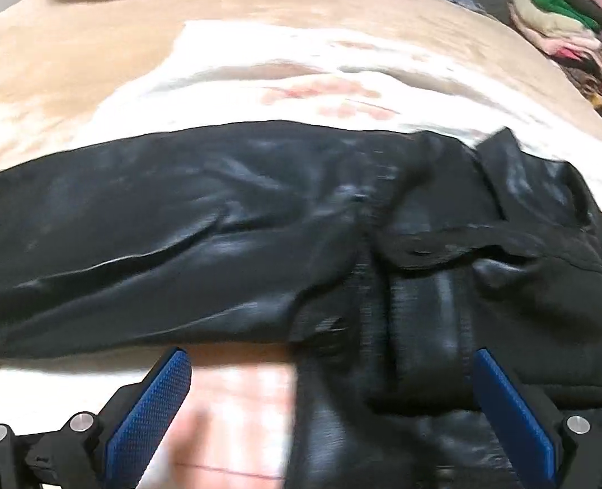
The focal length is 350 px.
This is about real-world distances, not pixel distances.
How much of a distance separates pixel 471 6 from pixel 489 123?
1630 millimetres

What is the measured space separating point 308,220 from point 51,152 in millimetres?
192

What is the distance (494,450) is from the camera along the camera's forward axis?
0.120 meters

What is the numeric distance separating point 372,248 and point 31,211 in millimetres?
206

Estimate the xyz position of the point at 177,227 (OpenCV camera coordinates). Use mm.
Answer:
(-66, -9, 176)

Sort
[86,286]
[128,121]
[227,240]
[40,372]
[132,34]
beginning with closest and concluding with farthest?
[40,372] < [86,286] < [227,240] < [128,121] < [132,34]

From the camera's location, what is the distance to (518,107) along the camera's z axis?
1.512 ft

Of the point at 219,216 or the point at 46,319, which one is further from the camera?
the point at 219,216

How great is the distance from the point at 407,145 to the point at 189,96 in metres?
0.183

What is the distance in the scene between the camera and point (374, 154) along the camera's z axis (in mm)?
237

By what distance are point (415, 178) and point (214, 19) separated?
425 millimetres

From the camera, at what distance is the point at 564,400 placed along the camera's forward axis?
0.129 meters

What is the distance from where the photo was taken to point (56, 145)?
19.9 cm

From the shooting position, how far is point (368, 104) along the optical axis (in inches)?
12.14

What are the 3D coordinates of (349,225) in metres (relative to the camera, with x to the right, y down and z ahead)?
(0.027, -0.011, 0.193)

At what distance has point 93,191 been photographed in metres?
0.181

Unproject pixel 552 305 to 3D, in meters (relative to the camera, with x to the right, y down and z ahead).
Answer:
(0.136, 0.032, 0.149)

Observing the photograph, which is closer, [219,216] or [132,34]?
[219,216]

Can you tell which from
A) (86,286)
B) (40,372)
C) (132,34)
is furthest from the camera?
(132,34)

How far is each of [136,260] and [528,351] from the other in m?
0.205

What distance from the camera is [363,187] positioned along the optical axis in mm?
217

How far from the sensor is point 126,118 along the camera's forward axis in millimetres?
228
